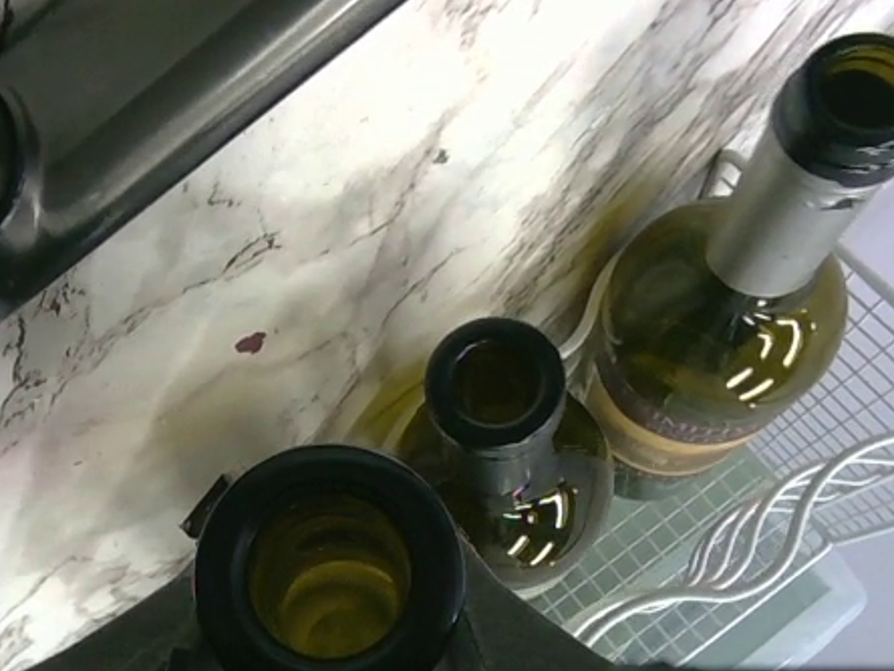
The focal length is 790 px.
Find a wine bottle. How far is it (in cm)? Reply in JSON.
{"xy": [725, 303], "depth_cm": 22.6}
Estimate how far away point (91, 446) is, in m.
0.18
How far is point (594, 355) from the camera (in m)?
0.28
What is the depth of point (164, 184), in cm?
9.1
